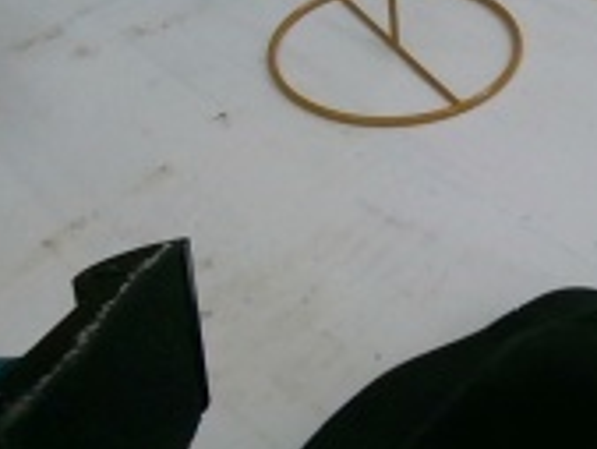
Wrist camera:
1. How far apart are point [379, 355] and point [439, 372] in real space, point to point (cm)? Return JSON.
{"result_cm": 3.6}
2. How far away does point [570, 231] sit from the point where this was shot (cm)? Return JSON.
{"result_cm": 35.4}
3. Tell me how far it is between point [54, 15] and point [570, 231]. Use cm. Return JSON.
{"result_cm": 39.1}
4. When you look at this picture and think about how far things are from the camera, which would you say is nearer, point [379, 355] or point [22, 217]? Return JSON.
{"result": "point [379, 355]"}
5. Need to know if point [499, 93] is further from the camera than point [439, 372]. Return JSON.
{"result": true}
6. Please report the distance between the lens and point [54, 15]. Use cm. Return JSON.
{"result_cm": 56.6}
7. Say how far point [97, 26] is from point [22, 217]. Use cm. Return JSON.
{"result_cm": 18.2}
8. From where this photo was taken, how far away is point [97, 26] (cm)? Return JSON.
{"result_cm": 54.9}
